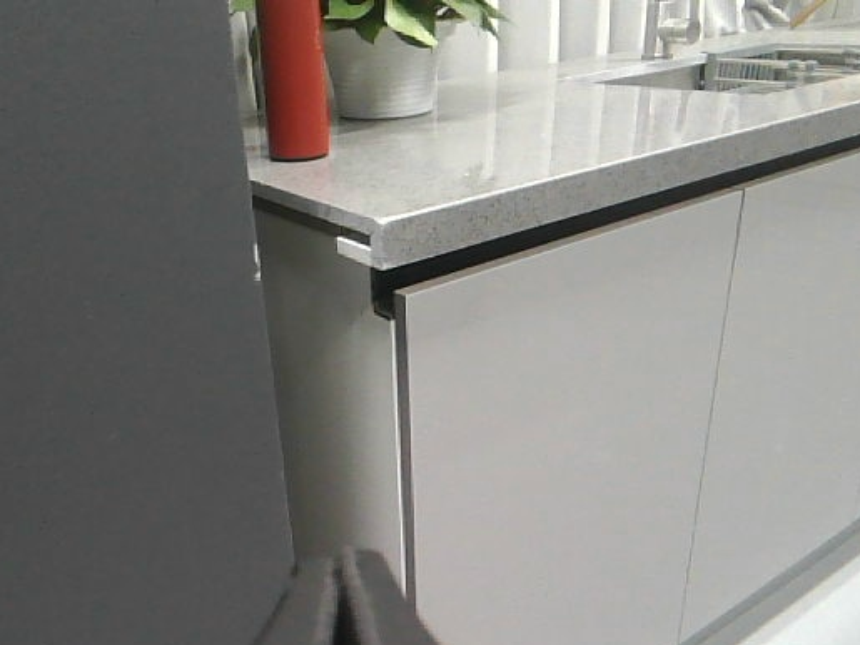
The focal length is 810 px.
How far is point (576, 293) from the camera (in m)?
0.853
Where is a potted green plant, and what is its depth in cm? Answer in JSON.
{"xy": [398, 62], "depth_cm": 108.1}
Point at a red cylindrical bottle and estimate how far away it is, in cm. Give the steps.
Pixel: (291, 24)
Edge pixels: (263, 81), (325, 77)
Apparent size = sqrt((325 - 263)**2 + (81 - 77)**2) = 62 px
Physical size ~ 6.7 cm
Distance from the camera = focal length * physical size / apparent size = 810 * 6.7 / 62 = 87.5 cm
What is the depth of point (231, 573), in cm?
61.5
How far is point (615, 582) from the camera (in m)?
1.074
